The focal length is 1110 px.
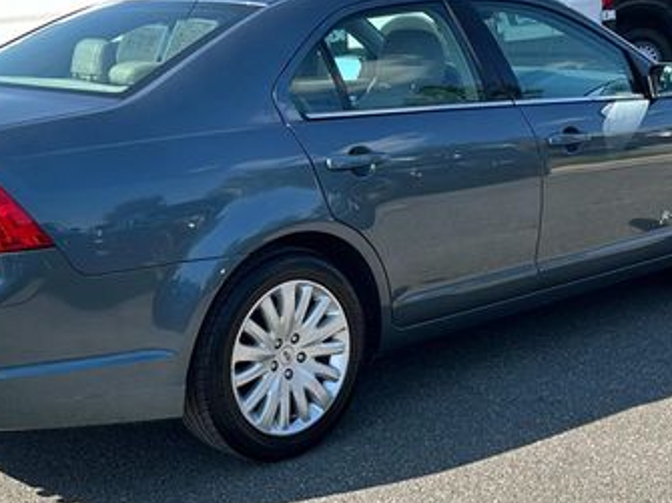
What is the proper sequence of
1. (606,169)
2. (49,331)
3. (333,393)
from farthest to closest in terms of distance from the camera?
(606,169), (333,393), (49,331)

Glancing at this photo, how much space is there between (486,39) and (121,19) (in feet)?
4.68

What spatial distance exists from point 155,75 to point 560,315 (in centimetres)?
243

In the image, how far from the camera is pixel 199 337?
342 cm

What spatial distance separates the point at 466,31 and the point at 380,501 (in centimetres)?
189

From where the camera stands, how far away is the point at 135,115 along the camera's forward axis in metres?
3.35

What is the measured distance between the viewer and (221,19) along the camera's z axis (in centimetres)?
385

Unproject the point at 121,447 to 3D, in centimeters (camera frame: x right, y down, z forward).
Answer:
(-73, 67, 381)

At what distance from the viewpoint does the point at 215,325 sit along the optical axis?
3439 mm

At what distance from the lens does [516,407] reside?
4.10 m

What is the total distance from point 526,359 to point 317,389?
119cm

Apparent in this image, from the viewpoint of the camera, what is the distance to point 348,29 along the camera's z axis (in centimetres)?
395

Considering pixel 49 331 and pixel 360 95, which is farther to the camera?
pixel 360 95

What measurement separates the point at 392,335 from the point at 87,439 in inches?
44.5

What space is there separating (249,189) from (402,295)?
0.80 meters

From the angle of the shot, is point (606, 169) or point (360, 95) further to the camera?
point (606, 169)

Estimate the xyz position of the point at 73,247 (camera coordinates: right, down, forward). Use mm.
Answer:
(-741, -12, 3114)

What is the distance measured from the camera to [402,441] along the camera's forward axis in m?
3.83

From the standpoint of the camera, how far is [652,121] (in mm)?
4854

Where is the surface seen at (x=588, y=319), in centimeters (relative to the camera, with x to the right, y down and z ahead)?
(114, 31, 511)

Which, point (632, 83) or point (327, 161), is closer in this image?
point (327, 161)

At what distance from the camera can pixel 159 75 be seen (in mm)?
3546

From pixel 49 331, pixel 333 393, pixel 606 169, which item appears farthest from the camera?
pixel 606 169
